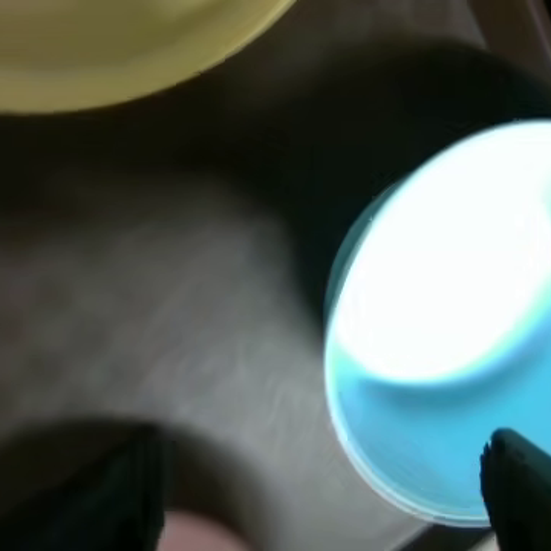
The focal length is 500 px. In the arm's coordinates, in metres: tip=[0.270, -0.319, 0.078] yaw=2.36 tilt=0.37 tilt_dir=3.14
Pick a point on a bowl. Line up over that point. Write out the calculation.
Bowl: at (511, 306)
Spot straight below the gripper: (262, 329)
Gap right in the picture: about 0.096 m
Gap up in the picture: about 0.002 m
Picture right, in the arm's axes = (cos(yaw), sin(yaw)) = (cos(2.36), sin(2.36)) = (-0.710, 0.704)
Picture up, in the arm's axes = (-sin(yaw), cos(yaw)) = (-0.704, -0.710)
Move = gap right * picture right + gap up * picture up = 0.096 * (-0.710, 0.704) + 0.002 * (-0.704, -0.710) = (-0.070, 0.066) m
Target = tip + move = (0.270, -0.319) + (-0.070, 0.066) = (0.200, -0.253) m
Length of the move = sqrt((-0.070)^2 + 0.066^2) = 0.096 m
Lined up already (within 0.02 m)? 0.096 >= 0.02, so no
